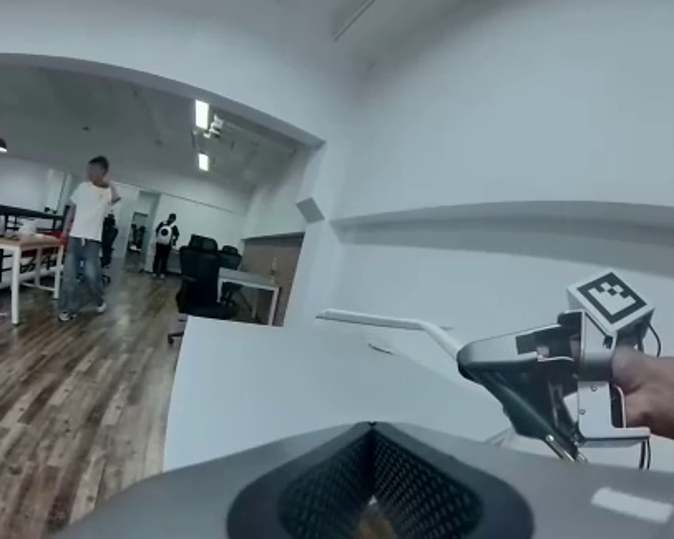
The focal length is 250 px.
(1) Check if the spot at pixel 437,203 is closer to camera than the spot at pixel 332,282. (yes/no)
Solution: yes
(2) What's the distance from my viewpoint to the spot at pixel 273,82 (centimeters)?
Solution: approx. 184 centimeters
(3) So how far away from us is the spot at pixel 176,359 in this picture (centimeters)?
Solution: approx. 211 centimeters
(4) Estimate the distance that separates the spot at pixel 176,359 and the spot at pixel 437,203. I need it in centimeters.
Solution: approx. 249 centimeters
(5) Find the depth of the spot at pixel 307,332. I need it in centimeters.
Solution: approx. 129 centimeters
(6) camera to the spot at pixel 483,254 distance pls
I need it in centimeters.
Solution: approx. 98 centimeters
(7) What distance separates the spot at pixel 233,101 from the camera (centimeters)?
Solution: approx. 176 centimeters
